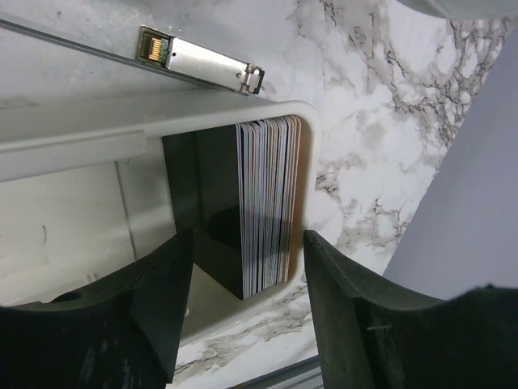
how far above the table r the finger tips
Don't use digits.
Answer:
forty-seven millimetres
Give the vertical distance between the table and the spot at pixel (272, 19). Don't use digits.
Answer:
zero millimetres
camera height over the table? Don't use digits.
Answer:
one hundred forty-eight millimetres
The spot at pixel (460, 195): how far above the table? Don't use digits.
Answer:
twenty-five millimetres
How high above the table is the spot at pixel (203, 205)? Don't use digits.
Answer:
thirty-three millimetres
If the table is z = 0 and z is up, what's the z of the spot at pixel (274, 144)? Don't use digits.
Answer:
fifty-eight millimetres
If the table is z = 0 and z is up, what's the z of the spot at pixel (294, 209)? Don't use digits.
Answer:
fifty-eight millimetres
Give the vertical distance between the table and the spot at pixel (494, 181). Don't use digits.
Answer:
forty-six millimetres
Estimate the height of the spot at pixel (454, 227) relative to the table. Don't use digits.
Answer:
thirty-five millimetres
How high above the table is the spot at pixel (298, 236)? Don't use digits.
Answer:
fifty-nine millimetres
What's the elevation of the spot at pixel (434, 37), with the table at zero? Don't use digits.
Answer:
zero millimetres
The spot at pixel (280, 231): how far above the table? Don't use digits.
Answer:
fifty-eight millimetres
